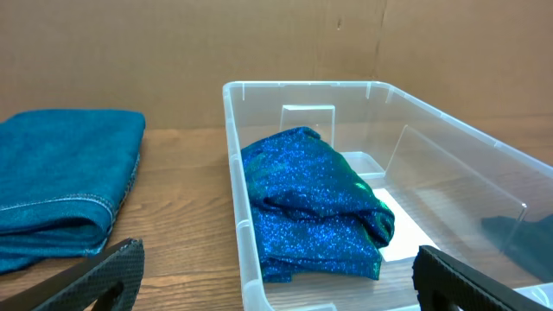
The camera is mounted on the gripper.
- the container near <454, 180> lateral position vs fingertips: right 9 in
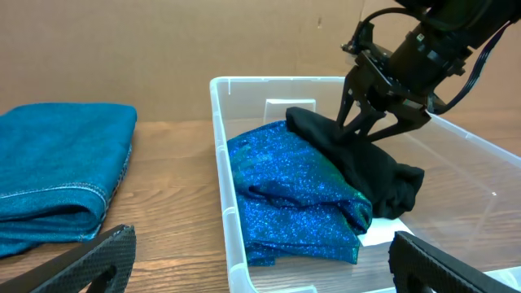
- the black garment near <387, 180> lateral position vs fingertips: right 6 in
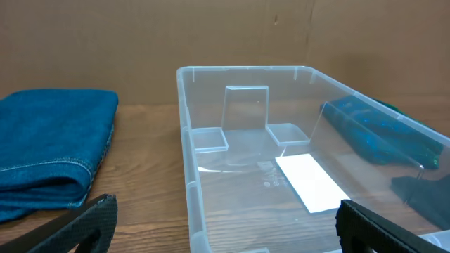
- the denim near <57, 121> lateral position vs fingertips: left 11 in
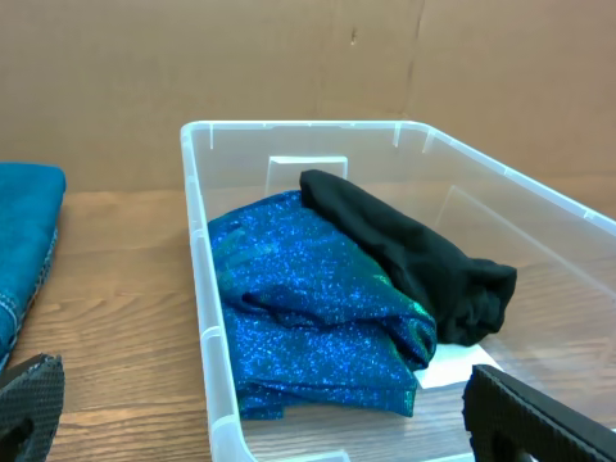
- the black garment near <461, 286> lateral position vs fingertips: right 6 in
